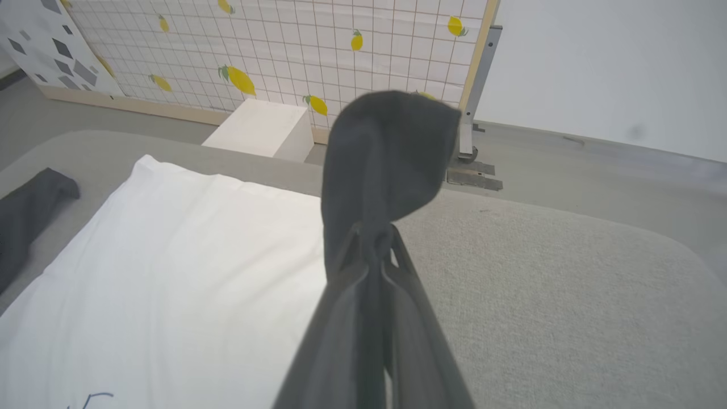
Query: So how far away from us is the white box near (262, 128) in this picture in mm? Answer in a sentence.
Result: From the viewpoint of this photo, the white box near (262, 128) is 836 mm away.
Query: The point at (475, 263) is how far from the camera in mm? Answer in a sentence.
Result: Measured from the camera, the point at (475, 263) is 311 mm away.
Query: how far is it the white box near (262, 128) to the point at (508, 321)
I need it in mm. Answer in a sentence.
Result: Taking depth into account, the white box near (262, 128) and the point at (508, 321) are 797 mm apart.
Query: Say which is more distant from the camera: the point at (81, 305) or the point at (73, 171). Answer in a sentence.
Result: For the point at (81, 305) versus the point at (73, 171), the deeper object is the point at (73, 171).
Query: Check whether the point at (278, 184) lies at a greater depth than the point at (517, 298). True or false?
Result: True.
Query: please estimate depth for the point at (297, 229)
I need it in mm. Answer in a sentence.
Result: From where the picture was taken, the point at (297, 229) is about 334 mm away.
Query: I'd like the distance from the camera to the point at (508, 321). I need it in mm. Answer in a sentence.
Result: The z-distance from the camera to the point at (508, 321) is 269 mm.
